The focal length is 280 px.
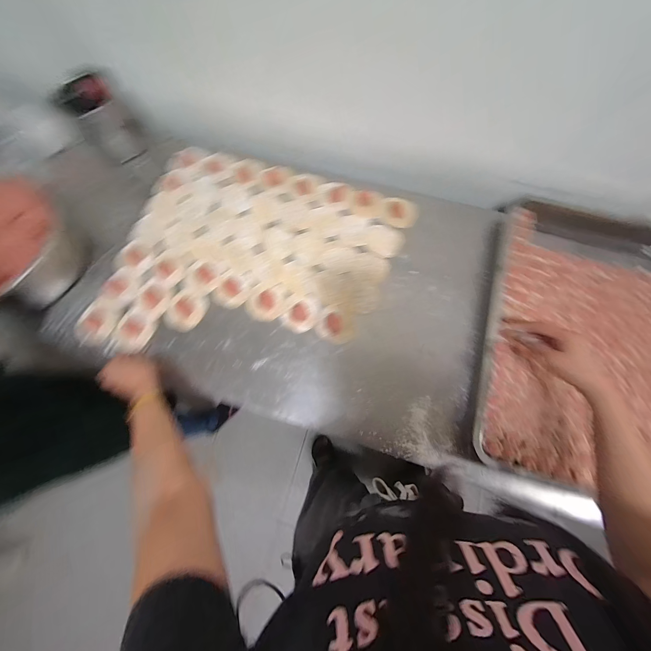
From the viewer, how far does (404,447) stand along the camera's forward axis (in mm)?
521

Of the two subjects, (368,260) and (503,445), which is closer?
(503,445)

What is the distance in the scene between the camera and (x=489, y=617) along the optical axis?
171mm

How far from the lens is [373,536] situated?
0.222 m

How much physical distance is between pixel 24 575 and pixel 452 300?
74.69 inches

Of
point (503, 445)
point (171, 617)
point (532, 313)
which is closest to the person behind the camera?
point (171, 617)

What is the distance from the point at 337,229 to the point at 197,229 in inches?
13.10

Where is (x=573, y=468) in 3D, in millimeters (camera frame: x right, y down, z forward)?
(426, 245, 477)

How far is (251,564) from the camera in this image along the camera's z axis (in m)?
1.087

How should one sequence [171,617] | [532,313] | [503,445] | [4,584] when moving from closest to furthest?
[171,617], [503,445], [532,313], [4,584]

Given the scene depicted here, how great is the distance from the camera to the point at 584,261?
591mm

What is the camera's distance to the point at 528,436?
494mm

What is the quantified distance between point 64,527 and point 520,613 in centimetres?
179.7

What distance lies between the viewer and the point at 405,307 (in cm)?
59.7

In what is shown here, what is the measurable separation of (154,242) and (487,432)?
0.803 m

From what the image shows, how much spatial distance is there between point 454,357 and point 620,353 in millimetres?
303

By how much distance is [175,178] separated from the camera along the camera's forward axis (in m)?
0.694

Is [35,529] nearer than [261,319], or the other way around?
[261,319]

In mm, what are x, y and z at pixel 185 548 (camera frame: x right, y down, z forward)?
(-128, 205, 255)

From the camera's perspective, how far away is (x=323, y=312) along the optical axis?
0.602 metres

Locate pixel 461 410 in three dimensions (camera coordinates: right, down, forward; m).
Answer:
(0.265, 0.165, 0.539)

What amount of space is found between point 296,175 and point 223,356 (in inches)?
19.15

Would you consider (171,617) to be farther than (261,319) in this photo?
No
